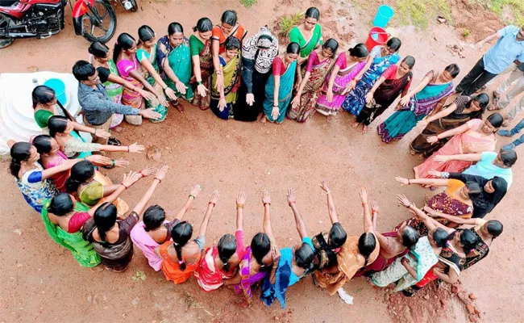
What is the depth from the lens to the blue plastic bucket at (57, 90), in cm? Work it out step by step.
Opposite edges: (45, 80), (66, 103)
Physical size parallel to the image plane ≈ 35.2 cm
Size in pixels = √((66 − 45)² + (103 − 80)²) = 31 px
Focal length ≈ 370 px
Distance = focal length × physical size ÷ size in pixels = 370 × 35.2 ÷ 31 = 420.1 cm
